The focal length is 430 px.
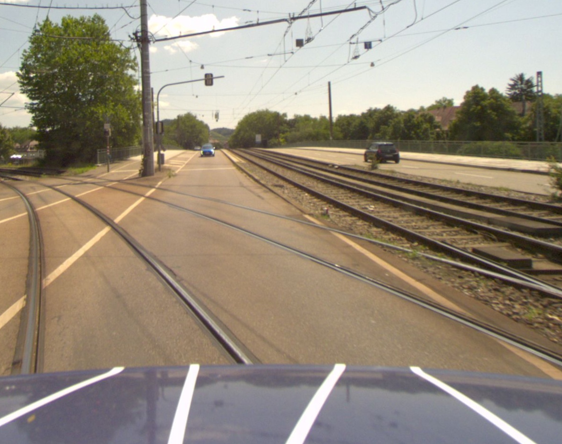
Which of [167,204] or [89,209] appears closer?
[89,209]

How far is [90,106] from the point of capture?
110 ft

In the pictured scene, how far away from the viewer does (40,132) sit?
35.9 metres

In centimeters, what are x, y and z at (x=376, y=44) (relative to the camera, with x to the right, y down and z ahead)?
(391, -752, 1840)

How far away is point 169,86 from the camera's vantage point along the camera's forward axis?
24.8 meters

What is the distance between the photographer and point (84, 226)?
873 centimetres

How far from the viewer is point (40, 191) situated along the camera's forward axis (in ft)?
54.2

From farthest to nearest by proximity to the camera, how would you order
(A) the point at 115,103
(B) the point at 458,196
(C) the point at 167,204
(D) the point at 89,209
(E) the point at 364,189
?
1. (A) the point at 115,103
2. (E) the point at 364,189
3. (B) the point at 458,196
4. (C) the point at 167,204
5. (D) the point at 89,209

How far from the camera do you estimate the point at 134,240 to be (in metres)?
7.56

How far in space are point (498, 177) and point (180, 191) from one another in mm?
14334

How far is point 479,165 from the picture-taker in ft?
92.7

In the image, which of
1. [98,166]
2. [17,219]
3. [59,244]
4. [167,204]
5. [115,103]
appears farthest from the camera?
[115,103]

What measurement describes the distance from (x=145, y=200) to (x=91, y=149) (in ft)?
83.5

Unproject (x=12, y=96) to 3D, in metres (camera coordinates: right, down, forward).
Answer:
(-24.71, -11.20, 34.34)

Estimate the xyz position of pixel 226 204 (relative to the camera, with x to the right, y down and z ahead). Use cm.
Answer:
(-159, -47, 1182)

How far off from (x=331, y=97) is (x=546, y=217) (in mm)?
66918

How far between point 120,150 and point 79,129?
6.40 meters

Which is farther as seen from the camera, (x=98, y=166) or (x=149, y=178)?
(x=98, y=166)

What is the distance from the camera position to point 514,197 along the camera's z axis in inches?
555

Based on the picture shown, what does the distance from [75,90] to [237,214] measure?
34015mm

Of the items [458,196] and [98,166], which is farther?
[98,166]

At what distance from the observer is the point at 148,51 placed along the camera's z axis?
21527mm

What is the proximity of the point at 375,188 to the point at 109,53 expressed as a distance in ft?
108
